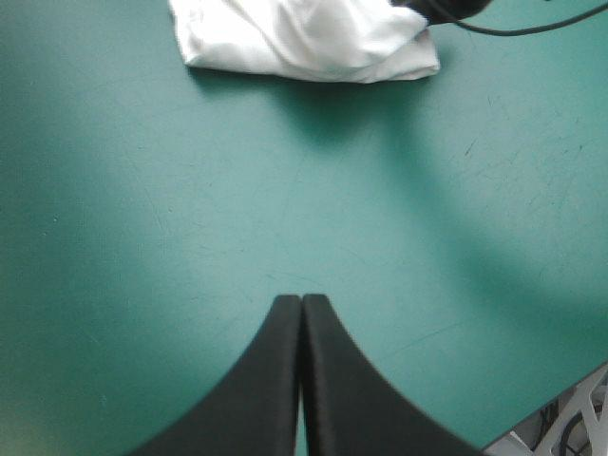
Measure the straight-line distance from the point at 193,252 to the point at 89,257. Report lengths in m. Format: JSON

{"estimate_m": 0.081}

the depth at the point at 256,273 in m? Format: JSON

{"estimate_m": 0.401}

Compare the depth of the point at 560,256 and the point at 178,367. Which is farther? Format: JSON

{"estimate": "point at 560,256"}

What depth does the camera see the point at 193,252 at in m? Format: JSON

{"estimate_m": 0.398}

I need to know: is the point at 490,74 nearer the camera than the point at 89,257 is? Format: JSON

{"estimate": false}

